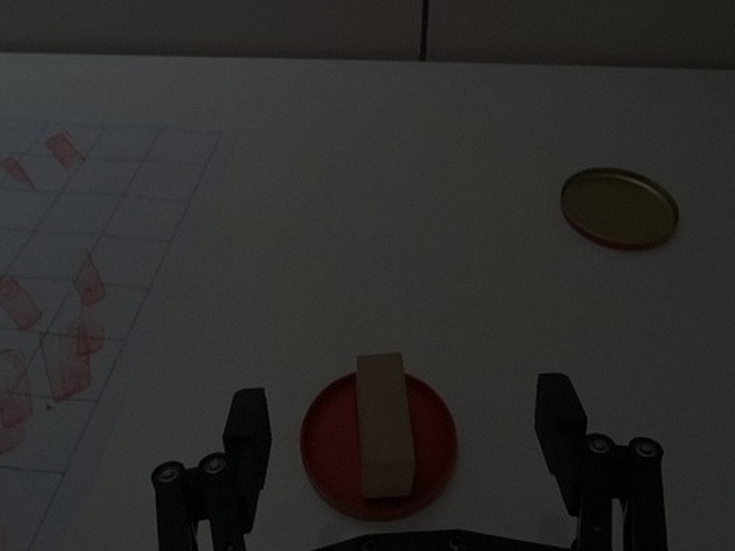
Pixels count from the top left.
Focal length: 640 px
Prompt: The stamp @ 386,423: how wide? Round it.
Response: about 2 centimetres

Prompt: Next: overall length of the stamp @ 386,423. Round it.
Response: about 6 centimetres

